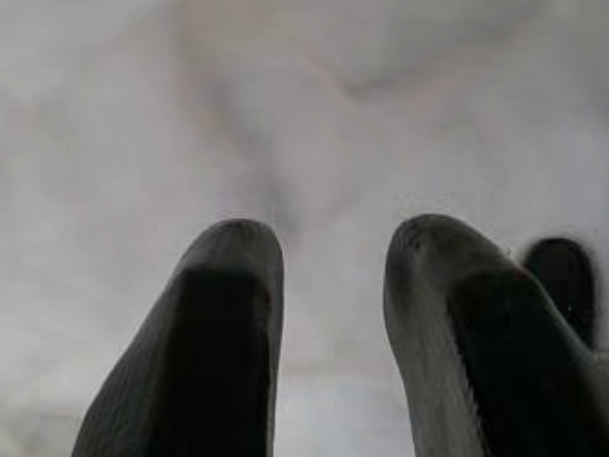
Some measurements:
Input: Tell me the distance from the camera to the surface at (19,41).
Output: 71.8 centimeters.
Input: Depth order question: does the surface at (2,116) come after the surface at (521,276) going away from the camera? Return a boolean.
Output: True
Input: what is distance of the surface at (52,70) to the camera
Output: 71.2 centimeters.
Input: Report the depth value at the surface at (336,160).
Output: 63.9 centimeters.
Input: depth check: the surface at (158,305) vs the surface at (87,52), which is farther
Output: The surface at (87,52).
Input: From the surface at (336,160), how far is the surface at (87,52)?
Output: 27.2 centimeters.
